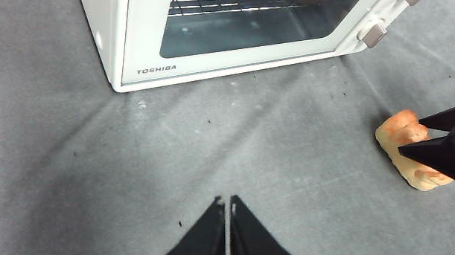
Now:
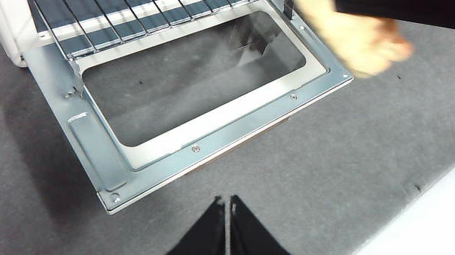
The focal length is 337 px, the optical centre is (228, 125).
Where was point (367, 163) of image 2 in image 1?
[403, 236]
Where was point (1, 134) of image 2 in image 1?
[88, 148]
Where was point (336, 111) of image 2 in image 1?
[379, 180]
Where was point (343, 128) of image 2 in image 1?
[384, 197]
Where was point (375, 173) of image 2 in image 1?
[409, 247]
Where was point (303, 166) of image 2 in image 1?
[343, 227]
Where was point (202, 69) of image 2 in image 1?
[264, 118]
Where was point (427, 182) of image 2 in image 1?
out of view
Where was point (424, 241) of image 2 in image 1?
out of view
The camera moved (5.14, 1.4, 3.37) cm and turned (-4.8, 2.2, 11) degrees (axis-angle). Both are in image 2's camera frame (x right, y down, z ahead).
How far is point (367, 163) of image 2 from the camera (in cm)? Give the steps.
In image 1: (403, 236)
Lens distortion: small
Without the rotation = (403, 236) rotated by (4.8, -2.2, -11) degrees = (398, 171)
Parallax in x = 398 - 367 = 31 px
Pixels from centre = 398 - 228 = 170 px
Depth = (focal length * move right - pixels from centre * move ahead) / parallax = (337 * 5.14 - 170 * 3.37) / 31 = (1732.18 - 572.9) / 31 = 1159.28 / 31 = 37.4 cm
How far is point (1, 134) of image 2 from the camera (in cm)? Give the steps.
In image 1: (88, 148)
Lens distortion: small
Without the rotation = (88, 148) rotated by (4.8, -2.2, -11) degrees = (78, 148)
Parallax in x = 78 - 1 = 77 px
Pixels from centre = 78 - 228 = -150 px
Depth = (focal length * move right - pixels from centre * move ahead) / parallax = (337 * 5.14 - (-150) * 3.37) / 77 = (1732.18 - (-505.5)) / 77 = 2237.68 / 77 = 29.1 cm
